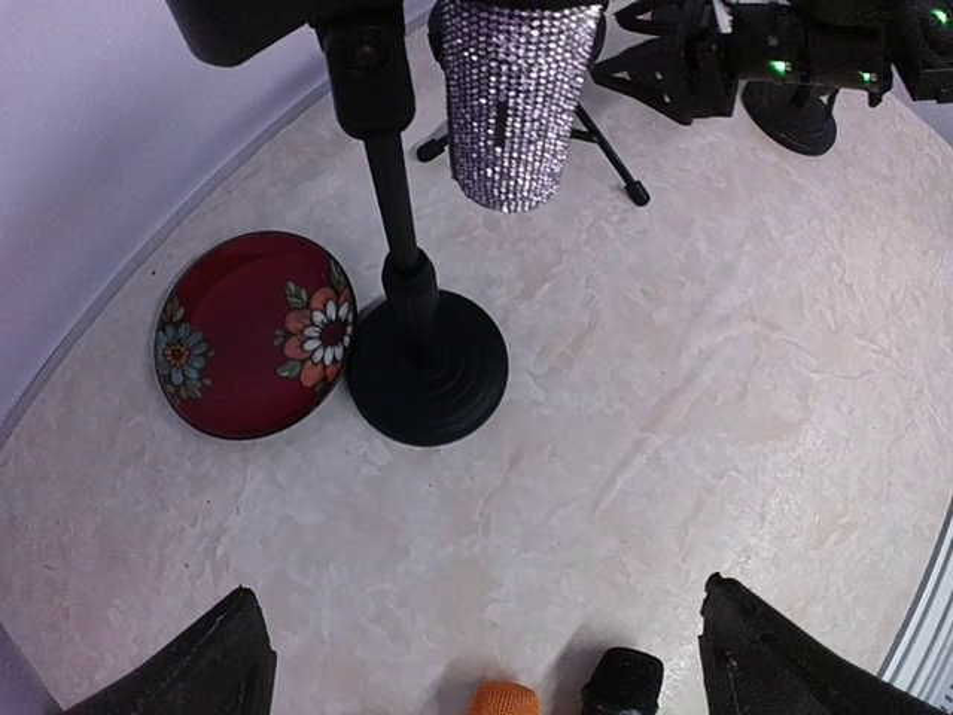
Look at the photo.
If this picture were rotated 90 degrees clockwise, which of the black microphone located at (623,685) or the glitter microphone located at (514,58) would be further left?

The black microphone

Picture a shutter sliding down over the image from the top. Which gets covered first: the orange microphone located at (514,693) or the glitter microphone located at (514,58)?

The glitter microphone

